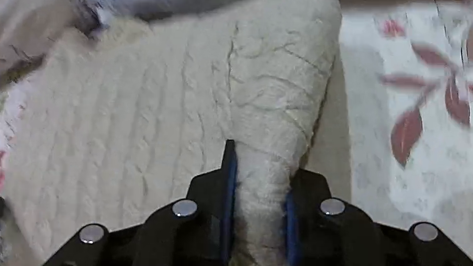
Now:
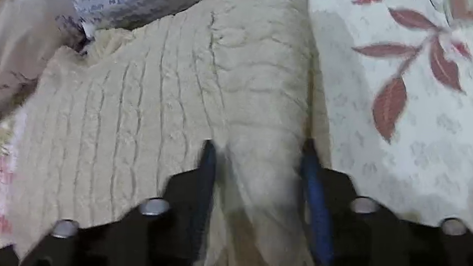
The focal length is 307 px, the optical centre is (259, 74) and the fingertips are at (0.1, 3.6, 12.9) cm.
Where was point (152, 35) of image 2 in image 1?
[173, 35]
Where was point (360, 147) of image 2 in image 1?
[377, 170]
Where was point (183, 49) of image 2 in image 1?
[206, 58]
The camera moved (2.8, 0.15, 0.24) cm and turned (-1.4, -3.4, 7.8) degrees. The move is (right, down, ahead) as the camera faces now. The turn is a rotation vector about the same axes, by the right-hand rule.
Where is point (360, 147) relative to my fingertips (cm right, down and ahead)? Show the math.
In image 1: (377, 170)
Lens distortion: too large to triangulate
Estimated depth ≈ 14.8 cm
Right of the camera ≈ 5.2 cm
Down from the camera ≈ 3.8 cm
From the fingertips = (right, down, depth) - fingertips = (5.2, 3.8, 14.8) - (0.1, 3.6, 12.9) = (5.1, 0.2, 1.9) cm
Would closing now pinch that exact spot? no
